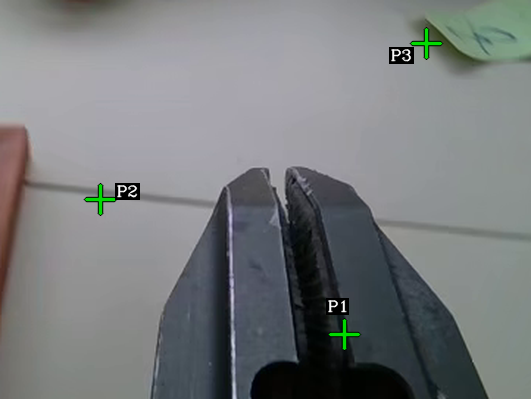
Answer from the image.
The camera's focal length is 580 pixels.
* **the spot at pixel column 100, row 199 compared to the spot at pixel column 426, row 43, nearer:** The spot at pixel column 100, row 199.
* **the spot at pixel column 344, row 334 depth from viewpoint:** 6 cm.
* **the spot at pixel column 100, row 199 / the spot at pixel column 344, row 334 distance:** 16 cm.
